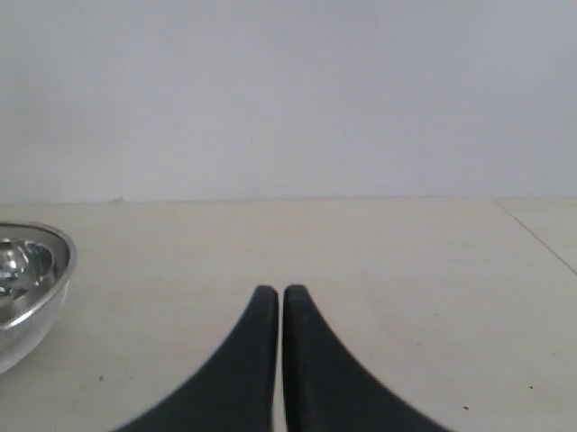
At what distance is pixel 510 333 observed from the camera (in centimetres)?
40.4

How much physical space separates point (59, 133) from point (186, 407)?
0.668m

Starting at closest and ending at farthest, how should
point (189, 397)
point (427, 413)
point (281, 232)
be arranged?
point (189, 397) < point (427, 413) < point (281, 232)

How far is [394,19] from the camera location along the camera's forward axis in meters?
0.586

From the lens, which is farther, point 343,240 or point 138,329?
point 343,240

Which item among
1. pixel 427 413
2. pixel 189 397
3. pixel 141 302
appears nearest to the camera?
pixel 189 397

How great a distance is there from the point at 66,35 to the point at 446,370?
593 mm

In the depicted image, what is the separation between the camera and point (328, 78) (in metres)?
0.617

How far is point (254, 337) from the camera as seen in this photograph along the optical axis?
0.088 meters

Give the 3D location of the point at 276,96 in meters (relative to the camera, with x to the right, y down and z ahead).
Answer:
(-0.015, -0.141, 0.626)

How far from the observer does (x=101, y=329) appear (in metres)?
0.411

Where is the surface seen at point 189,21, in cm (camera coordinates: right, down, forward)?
(-12.7, -22.9, 58.3)

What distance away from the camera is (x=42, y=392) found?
34.3 cm

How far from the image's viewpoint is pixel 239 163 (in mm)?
667

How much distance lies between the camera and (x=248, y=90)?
2.038ft

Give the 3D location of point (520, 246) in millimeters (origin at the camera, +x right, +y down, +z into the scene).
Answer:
(286, 61, 550)

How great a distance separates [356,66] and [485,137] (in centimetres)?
22.4

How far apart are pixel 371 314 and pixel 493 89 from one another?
0.393m

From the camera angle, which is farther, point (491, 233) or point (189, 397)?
point (491, 233)

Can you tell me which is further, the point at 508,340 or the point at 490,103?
the point at 490,103

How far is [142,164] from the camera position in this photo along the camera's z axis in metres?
0.665

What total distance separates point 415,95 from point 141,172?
416mm

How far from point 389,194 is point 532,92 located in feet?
0.800
